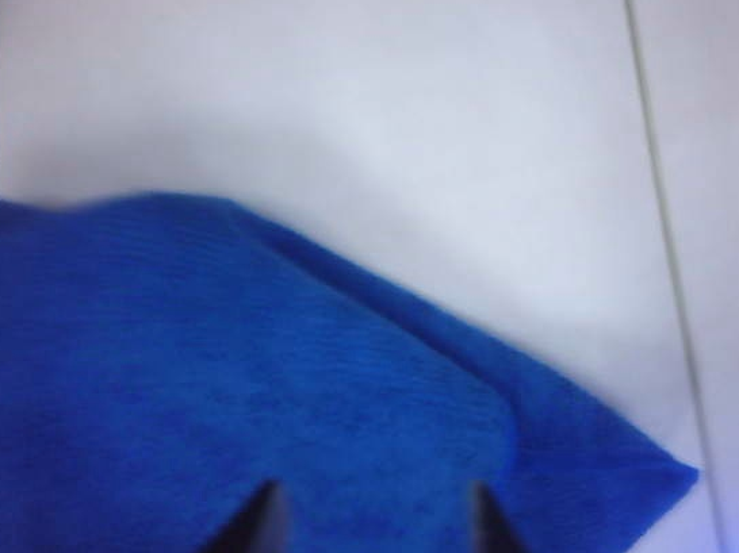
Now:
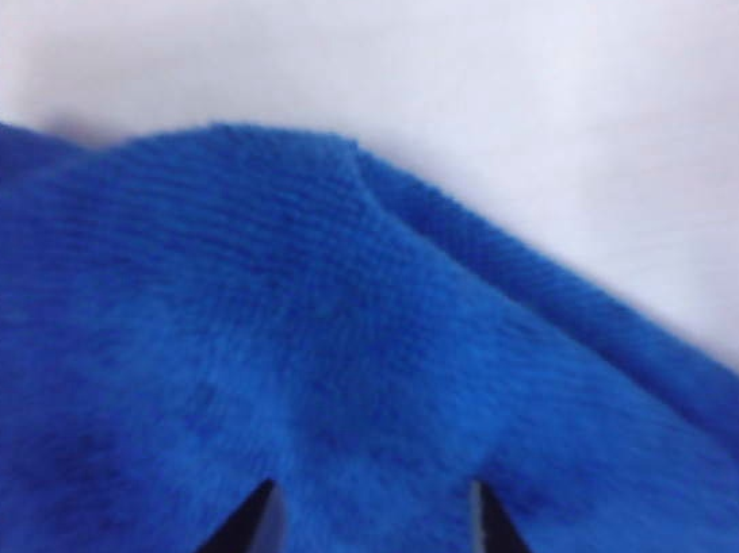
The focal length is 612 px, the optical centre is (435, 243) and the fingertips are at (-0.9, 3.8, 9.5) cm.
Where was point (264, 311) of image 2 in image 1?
[174, 304]
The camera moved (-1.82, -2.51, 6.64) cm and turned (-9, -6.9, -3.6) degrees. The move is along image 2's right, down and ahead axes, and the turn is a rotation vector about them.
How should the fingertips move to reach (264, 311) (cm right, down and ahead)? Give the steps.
Match in image 1: (174, 304)
Lens distortion: small
Without the rotation = (174, 304) rotated by (9, 6.9, 3.6) degrees = (257, 193)
Parallax in y = 193 - 311 = -118 px
Pixels from centre = 193 - 243 = -50 px
Depth = (focal length × move down - pixels from centre × move ahead) / parallax = (612 × (-2.51) - (-50) × 6.64) / (-118) = (-1536.12 - (-332)) / (-118) = -1204.12 / (-118) = 10.2 cm
Right of the camera = (x - centre x) × depth / focal length = (264 - 435) × 10.2 / 612 = -2.8 cm
Down from the camera = (y - centre y) × depth / focal length = (311 - 243) × 10.2 / 612 = 1.1 cm
Offset = (right, down, depth) - fingertips = (-2.8, 1.1, 10.2) - (-0.9, 3.8, 9.5) = (-1.9, -2.7, 0.7) cm
Would the fingertips close on that exact spot? no
